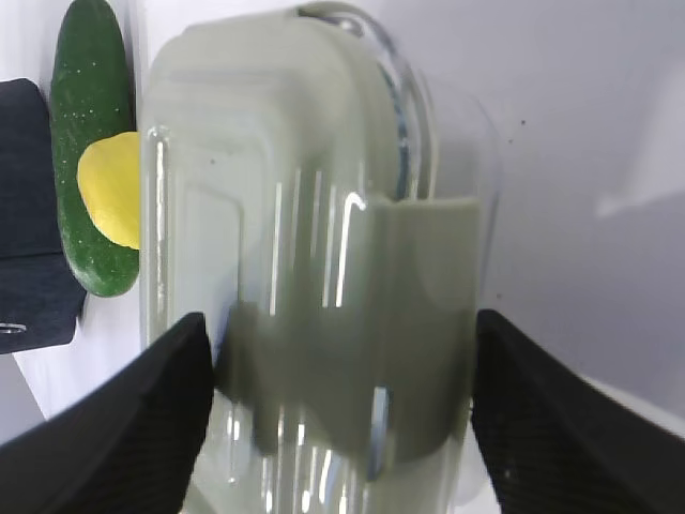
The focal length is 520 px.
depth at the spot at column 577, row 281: 11 cm
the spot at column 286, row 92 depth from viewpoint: 10 cm
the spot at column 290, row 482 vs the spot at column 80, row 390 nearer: the spot at column 290, row 482
